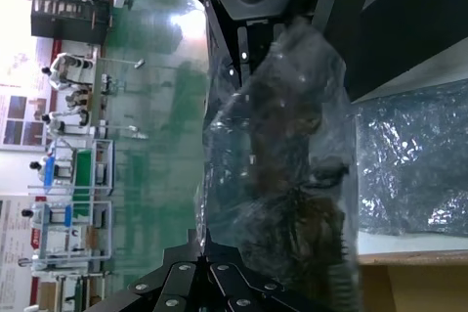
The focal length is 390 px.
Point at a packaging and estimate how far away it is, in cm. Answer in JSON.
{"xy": [276, 200], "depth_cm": 17.0}
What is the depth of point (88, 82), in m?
6.133
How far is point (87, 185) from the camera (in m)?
5.681
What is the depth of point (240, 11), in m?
0.220
